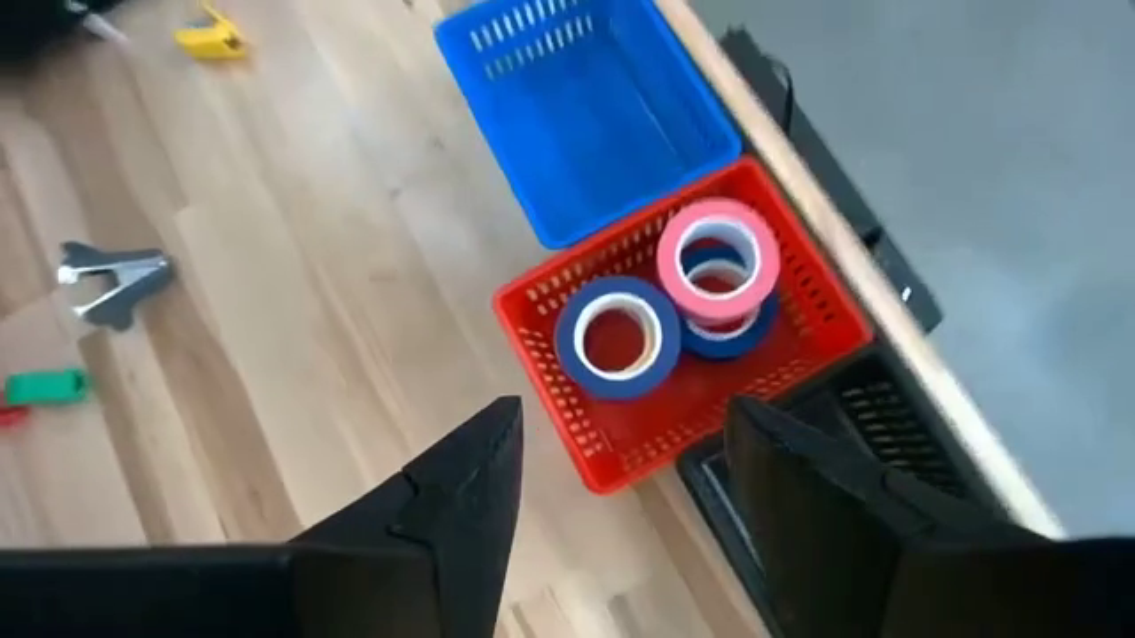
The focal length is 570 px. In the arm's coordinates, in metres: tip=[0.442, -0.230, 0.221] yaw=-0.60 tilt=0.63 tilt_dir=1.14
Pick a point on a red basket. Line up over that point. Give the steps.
Red basket: at (625, 436)
Spot straight below the gripper: (644, 449)
Error right in the image: about -0.011 m
Error up in the image: about 0.008 m
Image right, in the arm's axes = (cos(yaw), sin(yaw)) = (cos(-0.60), sin(-0.60)) = (0.825, -0.565)
Image up, in the arm's axes = (-sin(yaw), cos(yaw)) = (0.565, 0.825)
Move = error right * image right + error up * image up = -0.011 * (0.825, -0.565) + 0.008 * (0.565, 0.825) = (-0.005, 0.013) m
Target = tip + move = (0.442, -0.230) + (-0.005, 0.013) = (0.437, -0.217) m
Distance to move = sqrt((-0.005)^2 + 0.013^2) = 0.014 m
Already lined up (within 0.02 m)? 0.014 < 0.02, so yes
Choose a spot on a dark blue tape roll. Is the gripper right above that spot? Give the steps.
Dark blue tape roll: at (605, 389)
Spot straight below the gripper: (644, 449)
Error right in the image: about -0.018 m
Error up in the image: about 0.029 m
Image right, in the arm's axes = (cos(yaw), sin(yaw)) = (cos(-0.60), sin(-0.60)) = (0.825, -0.565)
Image up, in the arm's axes = (-sin(yaw), cos(yaw)) = (0.565, 0.825)
Move = error right * image right + error up * image up = -0.018 * (0.825, -0.565) + 0.029 * (0.565, 0.825) = (0.002, 0.034) m
Target = tip + move = (0.442, -0.230) + (0.002, 0.034) = (0.444, -0.196) m
Distance to move = sqrt(0.002^2 + 0.034^2) = 0.034 m
Lined up (within 0.02 m)? 0.034 >= 0.02, so no
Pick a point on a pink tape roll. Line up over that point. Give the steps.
Pink tape roll: at (715, 218)
Spot straight below the gripper: (644, 449)
Error right in the image: about 0.039 m
Error up in the image: about 0.113 m
Image right, in the arm's axes = (cos(yaw), sin(yaw)) = (cos(-0.60), sin(-0.60)) = (0.825, -0.565)
Image up, in the arm's axes = (-sin(yaw), cos(yaw)) = (0.565, 0.825)
Move = error right * image right + error up * image up = 0.039 * (0.825, -0.565) + 0.113 * (0.565, 0.825) = (0.096, 0.071) m
Target = tip + move = (0.442, -0.230) + (0.096, 0.071) = (0.538, -0.159) m
Distance to move = sqrt(0.096^2 + 0.071^2) = 0.119 m
Already lined up (within 0.02 m)? 0.119 >= 0.02, so no
